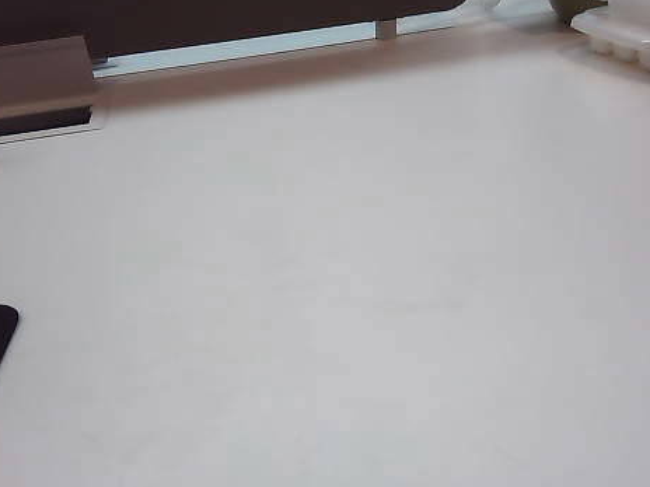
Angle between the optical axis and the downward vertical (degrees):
58
